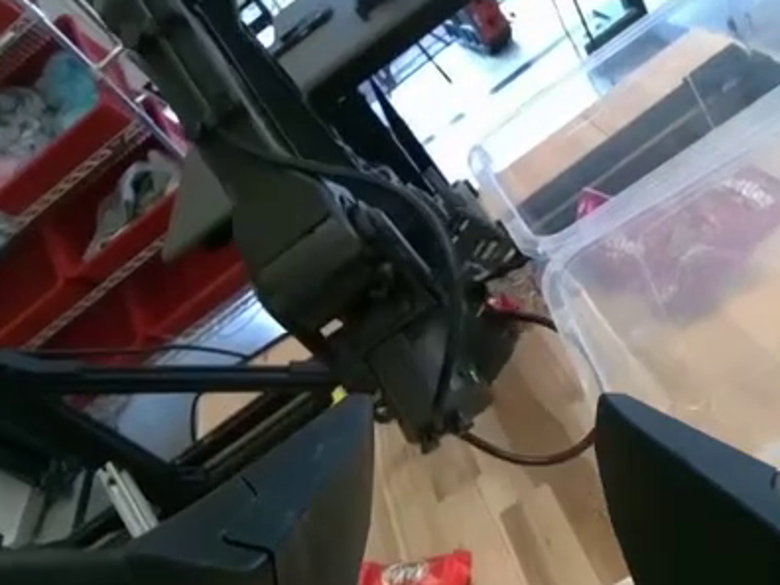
In the wrist camera image, what side-to-side and up-down translation aligns the tool tip with the red candy located at (418, 584)?

Left by 2.3 cm and down by 29.9 cm.

From this vantage point, how far off is the red candy located at (418, 584)?

~47.1 cm.

